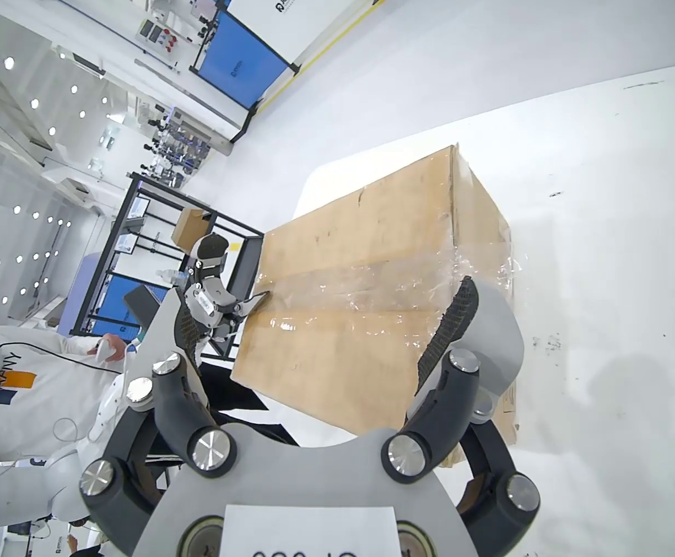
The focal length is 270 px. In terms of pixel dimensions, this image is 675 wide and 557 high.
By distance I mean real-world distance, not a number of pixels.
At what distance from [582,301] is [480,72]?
4.913 feet

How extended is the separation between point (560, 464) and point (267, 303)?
0.36 m

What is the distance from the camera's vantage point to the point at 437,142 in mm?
443

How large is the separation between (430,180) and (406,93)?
5.835ft

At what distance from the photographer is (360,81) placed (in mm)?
2033

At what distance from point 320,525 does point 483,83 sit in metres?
1.67

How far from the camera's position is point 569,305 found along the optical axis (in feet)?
0.86

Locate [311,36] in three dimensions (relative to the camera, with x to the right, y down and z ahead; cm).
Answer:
(-30.8, -279.1, 280.4)

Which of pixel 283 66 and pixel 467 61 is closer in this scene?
pixel 467 61

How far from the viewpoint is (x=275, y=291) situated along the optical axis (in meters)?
0.36

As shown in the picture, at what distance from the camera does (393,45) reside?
1825 mm

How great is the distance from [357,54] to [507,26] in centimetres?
142.7

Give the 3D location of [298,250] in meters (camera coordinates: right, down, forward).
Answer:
(-0.056, -0.037, 0.351)

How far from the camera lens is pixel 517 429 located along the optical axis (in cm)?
26.3

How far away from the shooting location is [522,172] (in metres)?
0.33

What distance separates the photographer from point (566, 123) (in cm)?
30.2

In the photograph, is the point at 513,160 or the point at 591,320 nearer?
the point at 591,320

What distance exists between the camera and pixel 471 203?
234 millimetres

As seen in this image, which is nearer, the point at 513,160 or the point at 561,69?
the point at 513,160

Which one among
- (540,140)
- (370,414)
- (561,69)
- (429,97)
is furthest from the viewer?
(429,97)

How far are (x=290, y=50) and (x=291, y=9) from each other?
51.0 centimetres

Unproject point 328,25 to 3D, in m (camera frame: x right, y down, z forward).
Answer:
(-0.103, -2.781, 2.661)

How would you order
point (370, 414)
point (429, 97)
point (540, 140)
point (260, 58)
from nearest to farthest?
point (370, 414) < point (540, 140) < point (429, 97) < point (260, 58)
